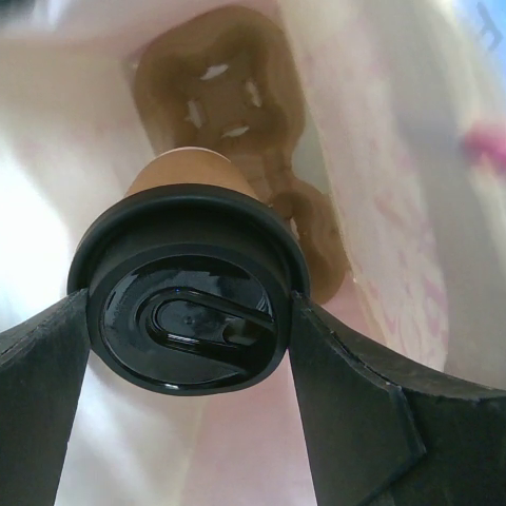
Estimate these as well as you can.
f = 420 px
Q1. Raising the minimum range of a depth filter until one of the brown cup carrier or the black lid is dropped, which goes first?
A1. the black lid

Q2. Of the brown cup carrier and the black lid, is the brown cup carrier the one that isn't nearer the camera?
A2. yes

